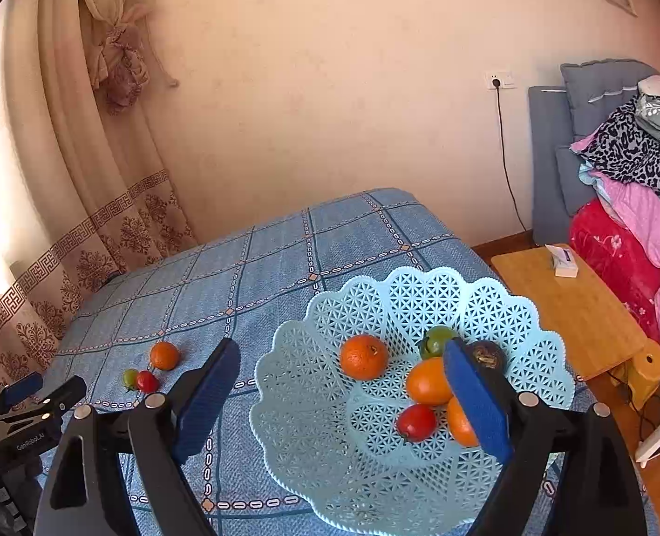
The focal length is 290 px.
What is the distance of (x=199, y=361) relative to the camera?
31.0 centimetres

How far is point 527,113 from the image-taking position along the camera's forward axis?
99.5cm

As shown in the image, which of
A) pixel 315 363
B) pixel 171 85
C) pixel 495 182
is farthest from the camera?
pixel 495 182

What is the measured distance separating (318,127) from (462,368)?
3.708 ft

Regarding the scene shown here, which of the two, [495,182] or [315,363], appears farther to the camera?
[495,182]

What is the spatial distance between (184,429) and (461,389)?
0.091 metres

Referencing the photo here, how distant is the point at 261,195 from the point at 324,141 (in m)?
0.352

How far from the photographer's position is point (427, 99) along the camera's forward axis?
995mm

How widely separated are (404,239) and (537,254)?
83.9 centimetres

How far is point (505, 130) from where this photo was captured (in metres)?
1.051

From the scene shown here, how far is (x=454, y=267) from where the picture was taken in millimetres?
311

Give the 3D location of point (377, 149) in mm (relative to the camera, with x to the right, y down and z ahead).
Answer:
(193, -491, 1107)

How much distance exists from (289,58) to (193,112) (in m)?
0.447

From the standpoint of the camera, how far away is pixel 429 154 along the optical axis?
1123mm

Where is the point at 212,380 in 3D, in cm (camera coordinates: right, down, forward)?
(-3.9, 3.7, 8.4)

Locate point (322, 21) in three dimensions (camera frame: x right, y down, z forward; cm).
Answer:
(-4.0, -95.7, 80.4)

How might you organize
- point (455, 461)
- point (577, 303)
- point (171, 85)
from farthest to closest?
point (171, 85)
point (577, 303)
point (455, 461)

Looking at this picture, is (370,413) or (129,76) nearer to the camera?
(370,413)

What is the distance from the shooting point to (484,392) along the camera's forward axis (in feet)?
0.238

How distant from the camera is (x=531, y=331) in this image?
0.170 meters

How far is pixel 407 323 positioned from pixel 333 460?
0.451 feet

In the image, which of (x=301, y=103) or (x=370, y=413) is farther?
(x=301, y=103)

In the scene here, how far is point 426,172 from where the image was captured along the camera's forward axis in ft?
3.820
